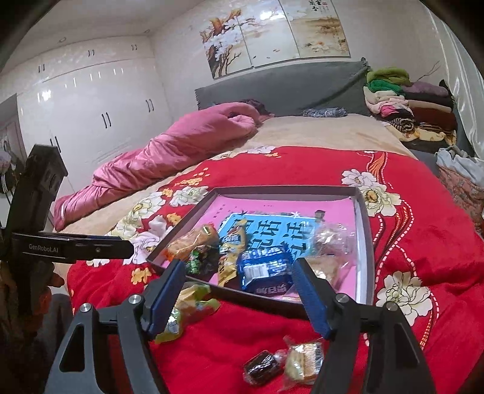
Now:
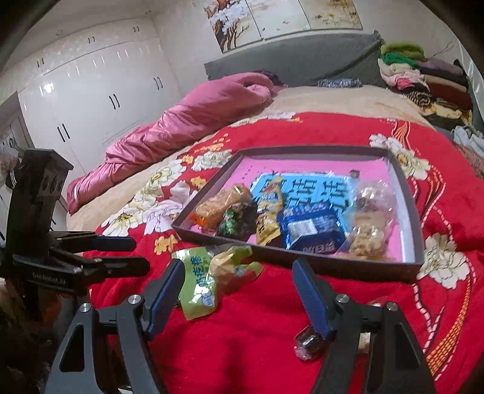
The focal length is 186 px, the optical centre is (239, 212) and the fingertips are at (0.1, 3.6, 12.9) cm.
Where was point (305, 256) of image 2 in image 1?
[256, 298]
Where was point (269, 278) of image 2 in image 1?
[226, 313]
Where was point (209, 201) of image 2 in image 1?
[180, 239]
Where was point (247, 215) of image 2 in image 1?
[211, 256]
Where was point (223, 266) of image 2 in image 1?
[185, 301]
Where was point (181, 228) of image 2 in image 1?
[154, 263]
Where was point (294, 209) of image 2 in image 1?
[251, 252]
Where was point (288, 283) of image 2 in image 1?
[242, 318]
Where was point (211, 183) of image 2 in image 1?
[184, 221]
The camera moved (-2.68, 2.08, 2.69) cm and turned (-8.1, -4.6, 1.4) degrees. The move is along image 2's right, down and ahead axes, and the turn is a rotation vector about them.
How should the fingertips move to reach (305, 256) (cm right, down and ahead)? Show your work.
Match in image 1: (256, 298)
Lens distortion: too large to triangulate
Estimated depth ≈ 15.4 cm
Right of the camera ≈ 5.8 cm
Down from the camera ≈ 3.9 cm
Offset = (right, down, depth) - fingertips = (5.8, 3.9, 15.4) - (0.1, 3.6, 12.9) = (5.7, 0.3, 2.5) cm
Between the fingers? no
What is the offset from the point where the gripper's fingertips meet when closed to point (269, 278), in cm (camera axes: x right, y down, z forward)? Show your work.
Match in image 1: (226, 313)
Lens distortion: too large to triangulate
Estimated depth ≈ 17.1 cm
Right of the camera ≈ 2.9 cm
Down from the camera ≈ 6.4 cm
Offset = (right, down, depth) - fingertips = (2.9, 6.4, 17.1) - (0.1, 3.6, 12.9) = (2.8, 2.8, 4.2) cm
Between the fingers? no
